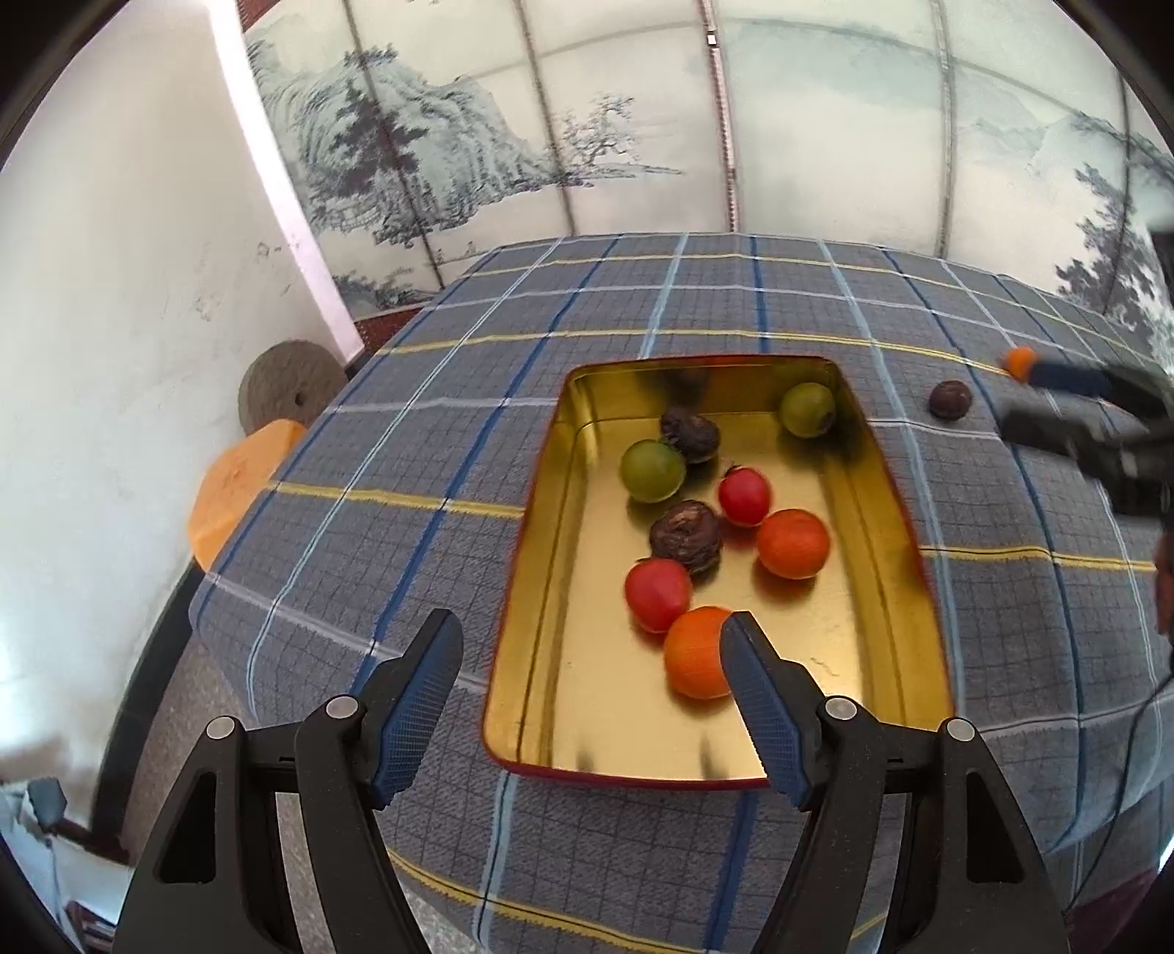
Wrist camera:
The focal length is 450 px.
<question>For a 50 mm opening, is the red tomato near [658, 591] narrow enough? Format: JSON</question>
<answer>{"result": true}</answer>
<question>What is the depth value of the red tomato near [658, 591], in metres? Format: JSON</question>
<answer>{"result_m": 0.192}</answer>
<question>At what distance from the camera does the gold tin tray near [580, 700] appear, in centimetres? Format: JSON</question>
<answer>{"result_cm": 19.1}</answer>
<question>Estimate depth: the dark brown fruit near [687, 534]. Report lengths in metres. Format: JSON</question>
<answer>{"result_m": 0.214}</answer>
